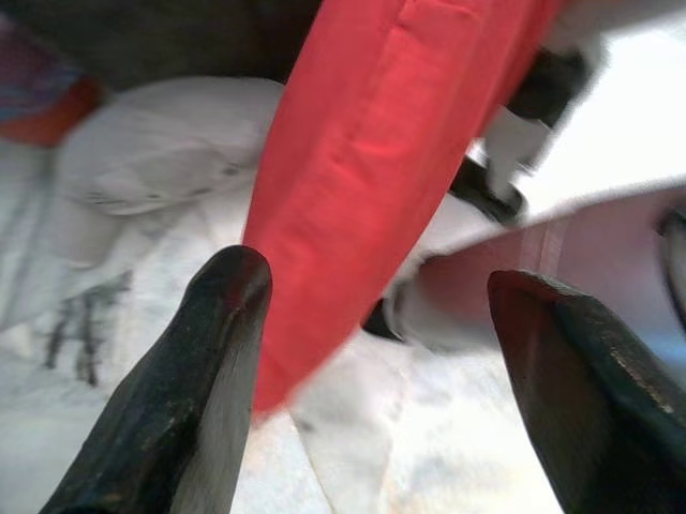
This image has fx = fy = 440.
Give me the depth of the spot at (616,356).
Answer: 6.3 centimetres
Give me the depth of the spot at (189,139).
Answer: 56.4 centimetres
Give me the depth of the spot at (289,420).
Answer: 70.6 centimetres
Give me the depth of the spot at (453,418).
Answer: 70.4 centimetres
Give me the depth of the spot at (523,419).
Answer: 8.6 centimetres
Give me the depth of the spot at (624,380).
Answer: 6.0 centimetres
